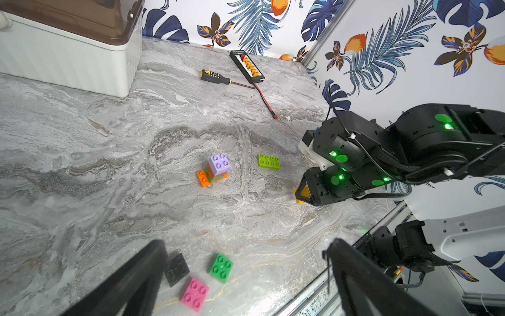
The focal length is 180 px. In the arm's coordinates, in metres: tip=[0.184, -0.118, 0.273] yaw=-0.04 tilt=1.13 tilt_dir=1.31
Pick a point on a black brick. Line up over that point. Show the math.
Black brick: pixel (177, 269)
Spot straight below the gripper: (184, 270)
Gap right in the image ≈ -0.010 m
Gap up in the image ≈ 0.002 m
Image right, in the arm's axes = (cos(yaw), sin(yaw)) = (cos(-0.04), sin(-0.04)) = (0.999, -0.040)
Image up, in the arm's axes = (-sin(yaw), cos(yaw)) = (0.040, 0.999)
Move = gap right · image right + gap up · image up = -0.010 · (0.999, -0.040) + 0.002 · (0.040, 0.999) = (-0.010, 0.002) m
New position = tip + move = (0.184, -0.118) + (-0.010, 0.002) = (0.174, -0.116) m
Length of the move = √((-0.010)² + 0.002²) = 0.010 m
Lined up before the move (within 0.02 m)? 0.010 < 0.02, so yes
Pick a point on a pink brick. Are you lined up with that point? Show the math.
Pink brick: pixel (195, 295)
Spot straight below the gripper: (184, 270)
Gap right in the image ≈ 0.023 m
Gap up in the image ≈ -0.030 m
Image right, in the arm's axes = (cos(yaw), sin(yaw)) = (cos(-0.04), sin(-0.04)) = (0.999, -0.040)
Image up, in the arm's axes = (-sin(yaw), cos(yaw)) = (0.040, 0.999)
Move = gap right · image right + gap up · image up = 0.023 · (0.999, -0.040) + (-0.030) · (0.040, 0.999) = (0.022, -0.031) m
New position = tip + move = (0.184, -0.118) + (0.022, -0.031) = (0.206, -0.149) m
Length of the move = √(0.022² + (-0.031)²) = 0.038 m
Lined up (within 0.02 m)? 0.038 ≥ 0.02, so no
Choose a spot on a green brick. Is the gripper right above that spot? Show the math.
Green brick: pixel (221, 267)
Spot straight below the gripper: (184, 270)
Gap right in the image ≈ 0.062 m
Gap up in the image ≈ 0.005 m
Image right, in the arm's axes = (cos(yaw), sin(yaw)) = (cos(-0.04), sin(-0.04)) = (0.999, -0.040)
Image up, in the arm's axes = (-sin(yaw), cos(yaw)) = (0.040, 0.999)
Move = gap right · image right + gap up · image up = 0.062 · (0.999, -0.040) + 0.005 · (0.040, 0.999) = (0.062, 0.003) m
New position = tip + move = (0.184, -0.118) + (0.062, 0.003) = (0.246, -0.115) m
Length of the move = √(0.062² + 0.003²) = 0.062 m
Lined up (within 0.02 m)? 0.062 ≥ 0.02, so no
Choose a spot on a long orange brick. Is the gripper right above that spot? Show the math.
Long orange brick: pixel (202, 178)
Spot straight below the gripper: (184, 270)
Gap right in the image ≈ 0.010 m
Gap up in the image ≈ 0.157 m
Image right, in the arm's axes = (cos(yaw), sin(yaw)) = (cos(-0.04), sin(-0.04)) = (0.999, -0.040)
Image up, in the arm's axes = (-sin(yaw), cos(yaw)) = (0.040, 0.999)
Move = gap right · image right + gap up · image up = 0.010 · (0.999, -0.040) + 0.157 · (0.040, 0.999) = (0.016, 0.156) m
New position = tip + move = (0.184, -0.118) + (0.016, 0.156) = (0.200, 0.038) m
Length of the move = √(0.016² + 0.156²) = 0.157 m
Lined up (within 0.02 m)? 0.157 ≥ 0.02, so no
